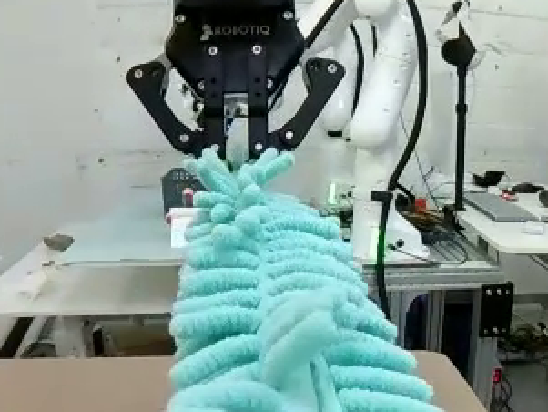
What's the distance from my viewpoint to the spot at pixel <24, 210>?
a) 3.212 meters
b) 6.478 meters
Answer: a
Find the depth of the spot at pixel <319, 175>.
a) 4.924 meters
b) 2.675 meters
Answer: b
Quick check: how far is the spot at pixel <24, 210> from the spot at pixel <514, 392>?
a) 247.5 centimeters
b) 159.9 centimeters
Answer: a
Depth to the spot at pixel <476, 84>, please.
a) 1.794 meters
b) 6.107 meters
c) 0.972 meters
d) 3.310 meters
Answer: d
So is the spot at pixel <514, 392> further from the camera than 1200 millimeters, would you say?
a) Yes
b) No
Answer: a
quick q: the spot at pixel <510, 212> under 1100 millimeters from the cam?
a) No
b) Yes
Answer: a
